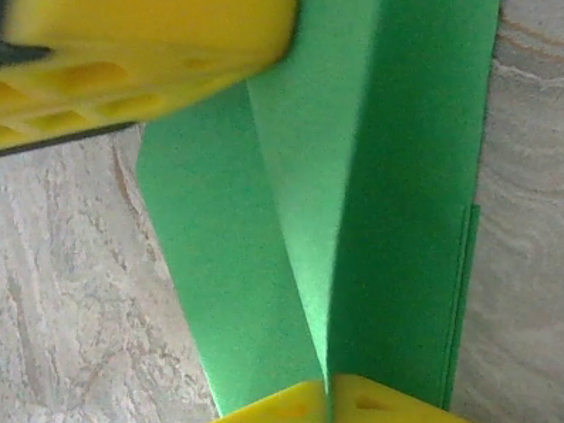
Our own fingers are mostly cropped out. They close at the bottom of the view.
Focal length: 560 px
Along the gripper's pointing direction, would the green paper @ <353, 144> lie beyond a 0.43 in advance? yes
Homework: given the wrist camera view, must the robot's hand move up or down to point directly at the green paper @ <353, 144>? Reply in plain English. For the fingers to point right at the green paper @ <353, 144>, the wrist-cam view says move up.
